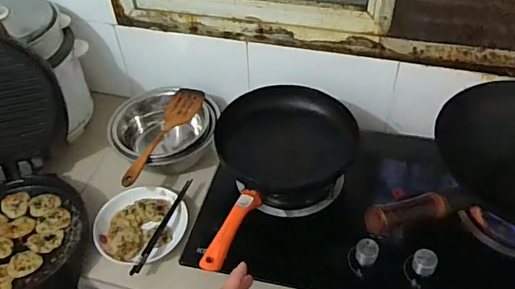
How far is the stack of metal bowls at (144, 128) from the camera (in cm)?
109.3
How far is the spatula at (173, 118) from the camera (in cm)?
103.9
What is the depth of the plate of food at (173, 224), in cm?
96.8
